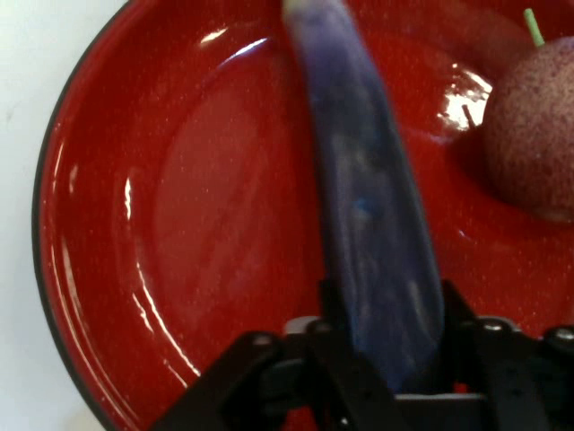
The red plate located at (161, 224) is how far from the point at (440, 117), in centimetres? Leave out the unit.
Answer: 12.7
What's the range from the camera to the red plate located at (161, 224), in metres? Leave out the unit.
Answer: 0.224
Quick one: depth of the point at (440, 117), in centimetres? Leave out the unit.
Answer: 23.4
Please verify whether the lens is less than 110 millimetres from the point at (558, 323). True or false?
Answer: false
